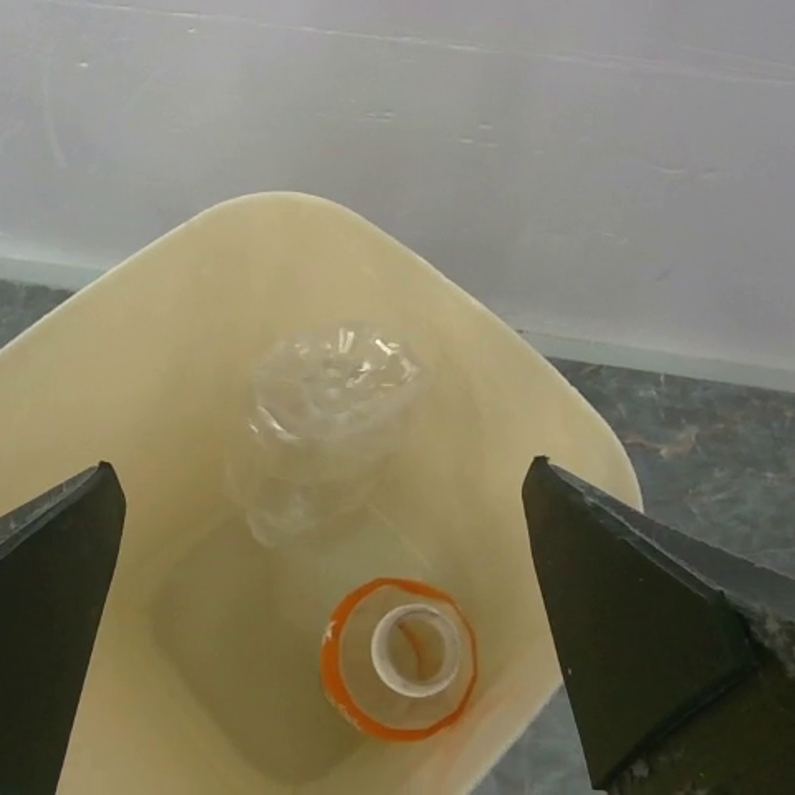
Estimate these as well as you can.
Exercise: find the lateral displacement from the fingertips to the bin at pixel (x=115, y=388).
a. 3.5 inches right
b. 3.5 inches left
b
How far back from the lens is the bin?
a. 5.4 inches
b. 11.9 inches
b
